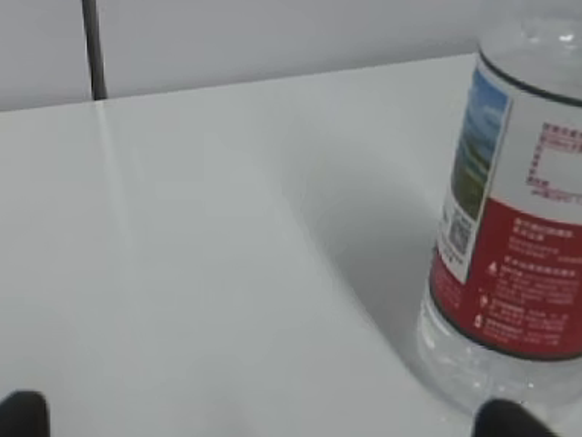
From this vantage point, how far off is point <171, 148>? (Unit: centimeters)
40.1 centimeters
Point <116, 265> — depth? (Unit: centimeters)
31.3 centimeters
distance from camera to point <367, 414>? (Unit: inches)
10.0 inches
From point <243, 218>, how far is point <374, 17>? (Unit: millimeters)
218 millimeters
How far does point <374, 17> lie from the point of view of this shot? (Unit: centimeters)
50.3 centimeters
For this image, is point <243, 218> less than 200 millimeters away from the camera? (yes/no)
no
